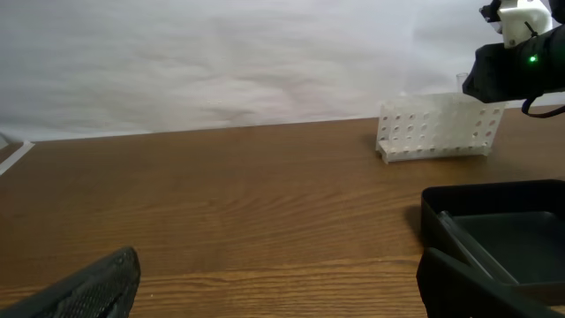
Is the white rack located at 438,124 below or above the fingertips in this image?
above
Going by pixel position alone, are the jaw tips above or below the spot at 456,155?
below
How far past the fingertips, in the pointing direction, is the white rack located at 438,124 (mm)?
about 368 mm
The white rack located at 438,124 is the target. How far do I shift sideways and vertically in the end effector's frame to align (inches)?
9.1 in right, 3.0 in down
